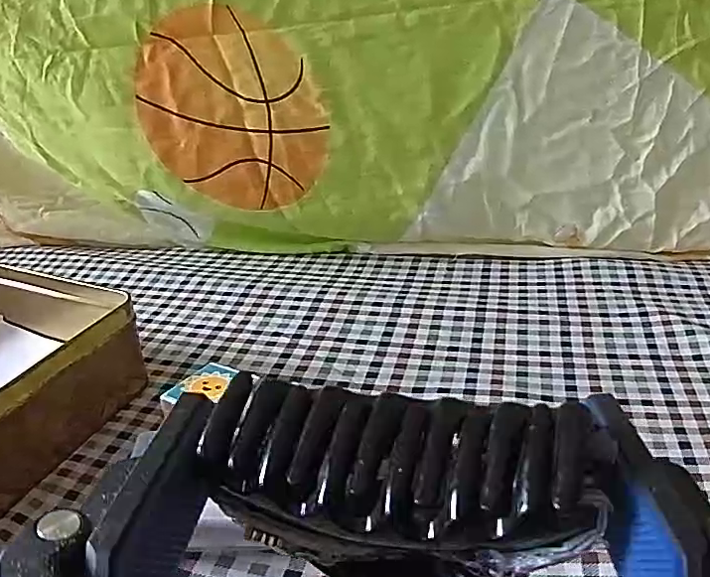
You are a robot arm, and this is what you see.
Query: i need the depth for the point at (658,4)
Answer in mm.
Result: 369mm
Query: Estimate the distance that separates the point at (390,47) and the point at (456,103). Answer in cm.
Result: 6.2cm
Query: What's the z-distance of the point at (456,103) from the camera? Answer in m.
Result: 0.418m
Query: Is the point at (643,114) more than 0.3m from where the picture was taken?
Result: yes
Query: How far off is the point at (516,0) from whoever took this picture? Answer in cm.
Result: 38.4cm
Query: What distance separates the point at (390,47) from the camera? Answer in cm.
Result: 40.7cm
